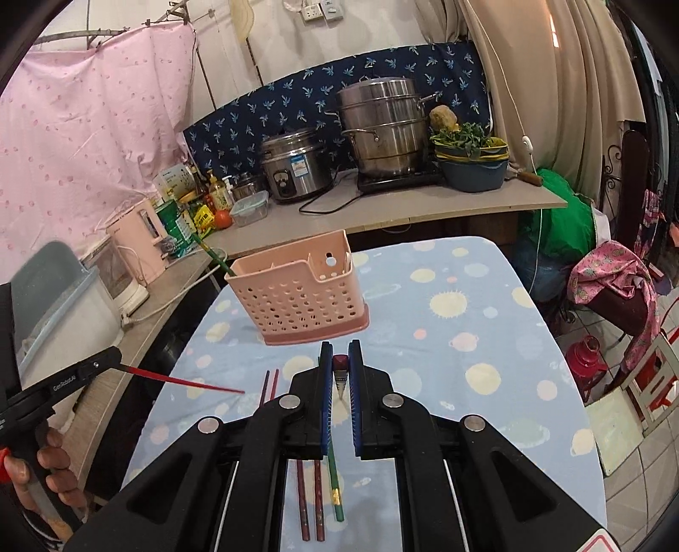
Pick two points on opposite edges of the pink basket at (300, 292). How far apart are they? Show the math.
Physical size: about 15.8 cm
Edges: (282, 245), (311, 341)
Size in the image = sqrt((311 - 282)^2 + (341 - 245)^2) = 100 px
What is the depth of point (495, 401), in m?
0.25
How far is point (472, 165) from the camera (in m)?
0.59
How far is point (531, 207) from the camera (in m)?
0.54
